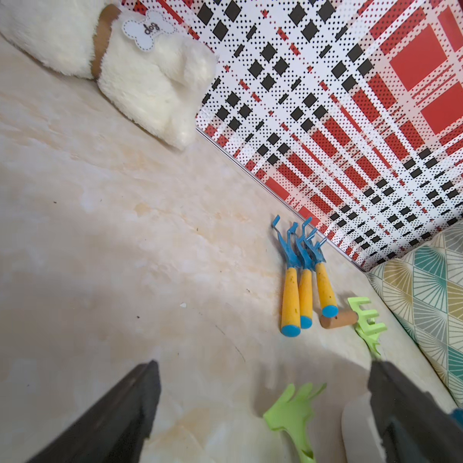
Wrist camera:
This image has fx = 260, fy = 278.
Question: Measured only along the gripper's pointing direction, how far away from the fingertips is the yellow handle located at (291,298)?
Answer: ~22.2 cm

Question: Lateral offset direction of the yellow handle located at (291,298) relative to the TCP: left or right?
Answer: right

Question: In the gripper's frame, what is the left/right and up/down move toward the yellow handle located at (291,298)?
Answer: right: 4.0 cm; down: 15.8 cm

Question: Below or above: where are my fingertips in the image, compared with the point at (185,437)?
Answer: above

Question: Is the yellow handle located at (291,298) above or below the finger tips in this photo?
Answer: above

